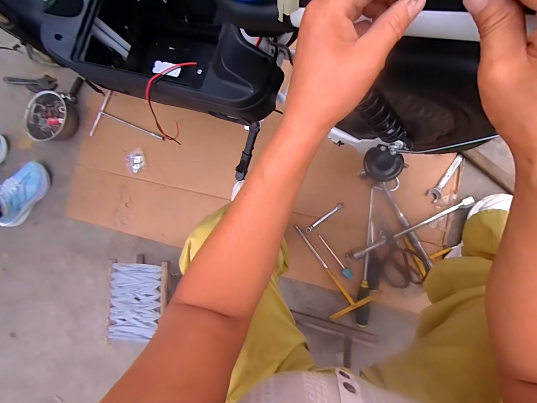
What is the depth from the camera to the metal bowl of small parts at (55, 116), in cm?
99.7
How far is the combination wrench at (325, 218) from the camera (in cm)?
78.6
